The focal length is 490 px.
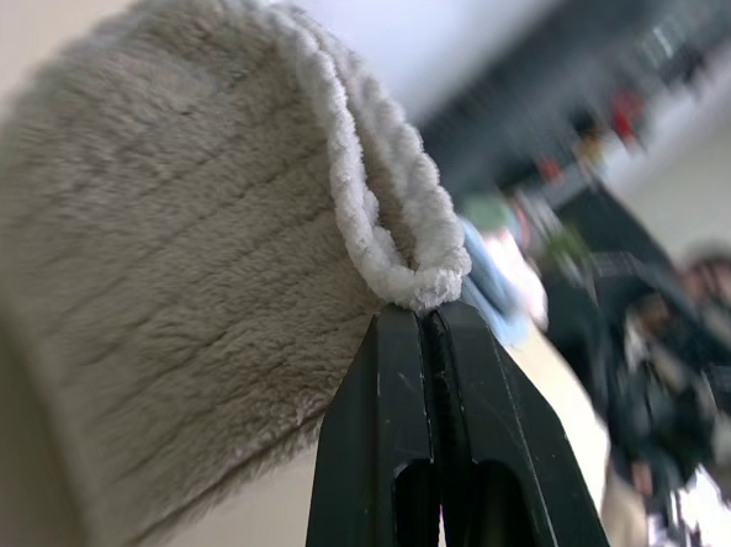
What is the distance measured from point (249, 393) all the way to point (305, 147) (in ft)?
0.184

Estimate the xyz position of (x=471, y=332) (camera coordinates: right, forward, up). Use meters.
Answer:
(0.017, 0.078, -0.009)

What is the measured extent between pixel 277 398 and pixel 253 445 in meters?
0.011

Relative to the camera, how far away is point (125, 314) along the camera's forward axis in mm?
113

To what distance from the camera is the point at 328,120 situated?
0.102 m

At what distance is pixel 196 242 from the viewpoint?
0.112 metres

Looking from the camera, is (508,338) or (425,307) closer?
(425,307)

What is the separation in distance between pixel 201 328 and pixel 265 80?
0.192 feet

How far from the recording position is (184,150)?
113 millimetres

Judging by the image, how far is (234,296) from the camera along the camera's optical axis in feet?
0.354

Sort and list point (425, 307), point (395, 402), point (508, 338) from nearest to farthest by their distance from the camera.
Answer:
point (395, 402) → point (425, 307) → point (508, 338)

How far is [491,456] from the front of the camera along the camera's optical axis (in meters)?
0.059

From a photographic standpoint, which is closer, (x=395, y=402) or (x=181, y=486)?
(x=395, y=402)

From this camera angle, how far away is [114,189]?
4.46 inches

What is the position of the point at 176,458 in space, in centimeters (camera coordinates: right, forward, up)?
(-4.0, 10.2, -3.9)

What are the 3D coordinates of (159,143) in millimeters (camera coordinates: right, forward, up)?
(-48, 113, 30)

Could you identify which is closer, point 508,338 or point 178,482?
point 178,482

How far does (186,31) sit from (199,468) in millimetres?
98

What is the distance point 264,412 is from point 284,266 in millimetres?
31

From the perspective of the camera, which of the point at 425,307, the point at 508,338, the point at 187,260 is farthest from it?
the point at 508,338

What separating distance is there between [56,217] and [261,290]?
5.6 cm

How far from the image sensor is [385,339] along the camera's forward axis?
0.075 metres

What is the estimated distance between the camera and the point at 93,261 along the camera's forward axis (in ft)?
0.383
